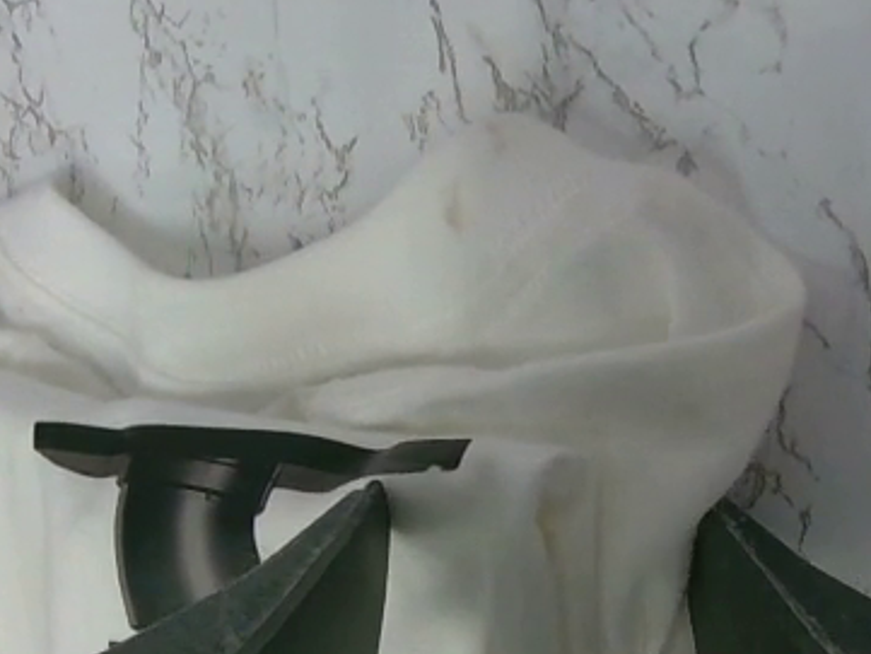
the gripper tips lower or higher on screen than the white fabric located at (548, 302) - Lower.
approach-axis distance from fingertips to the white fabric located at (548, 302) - 25 mm.
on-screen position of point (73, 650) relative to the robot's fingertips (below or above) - Below.
